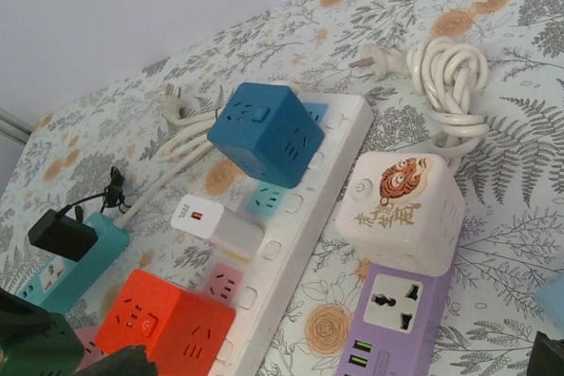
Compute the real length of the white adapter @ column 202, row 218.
approx. 7.0 cm
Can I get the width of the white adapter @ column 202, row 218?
approx. 2.7 cm
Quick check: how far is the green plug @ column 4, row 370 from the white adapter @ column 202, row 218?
approx. 16.5 cm
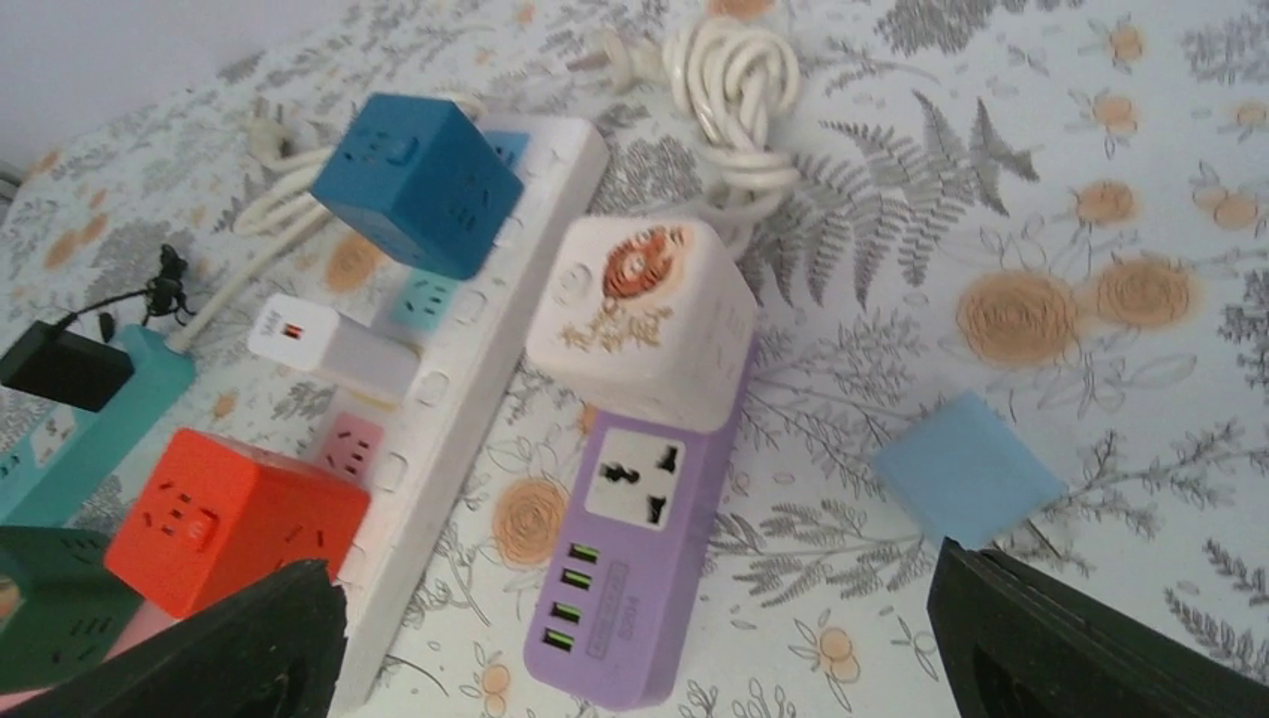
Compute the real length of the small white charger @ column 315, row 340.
approx. 7.1 cm
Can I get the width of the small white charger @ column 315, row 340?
approx. 2.6 cm
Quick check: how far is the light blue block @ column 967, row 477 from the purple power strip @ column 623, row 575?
approx. 12.0 cm
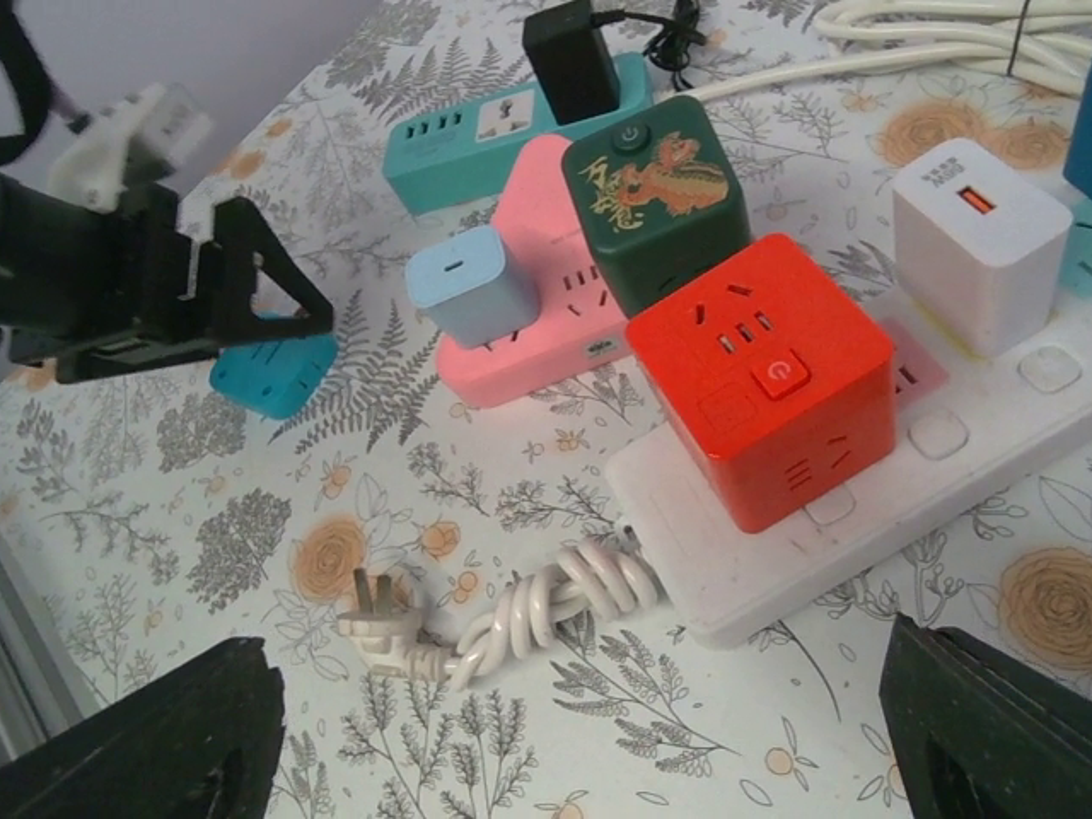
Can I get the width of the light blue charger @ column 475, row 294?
approx. 4.0 cm
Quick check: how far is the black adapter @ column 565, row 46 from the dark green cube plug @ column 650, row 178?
approx. 13.0 cm
